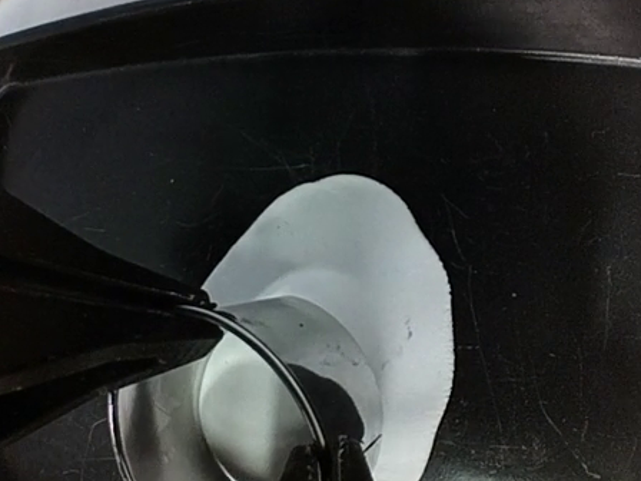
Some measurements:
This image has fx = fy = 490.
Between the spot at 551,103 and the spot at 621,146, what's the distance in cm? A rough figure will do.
2 centimeters
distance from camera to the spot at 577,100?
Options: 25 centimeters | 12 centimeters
12 centimeters
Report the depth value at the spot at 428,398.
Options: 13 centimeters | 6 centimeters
13 centimeters
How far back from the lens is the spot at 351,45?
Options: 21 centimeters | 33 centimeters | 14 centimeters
14 centimeters
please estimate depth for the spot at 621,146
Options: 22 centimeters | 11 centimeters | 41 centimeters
11 centimeters
